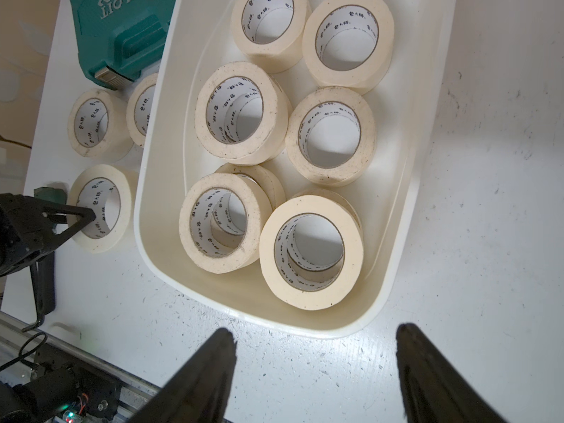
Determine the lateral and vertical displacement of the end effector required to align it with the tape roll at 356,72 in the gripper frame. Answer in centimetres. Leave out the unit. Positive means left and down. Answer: -5.7, -9.6
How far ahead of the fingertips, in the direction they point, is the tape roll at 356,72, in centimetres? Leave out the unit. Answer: 27.5
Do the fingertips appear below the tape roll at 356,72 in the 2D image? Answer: yes
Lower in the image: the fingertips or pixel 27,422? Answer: pixel 27,422
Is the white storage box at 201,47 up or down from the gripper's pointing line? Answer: up
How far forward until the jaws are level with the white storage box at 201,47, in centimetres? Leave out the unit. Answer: 35.0
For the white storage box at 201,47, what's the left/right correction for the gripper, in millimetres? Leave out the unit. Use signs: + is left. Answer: 164
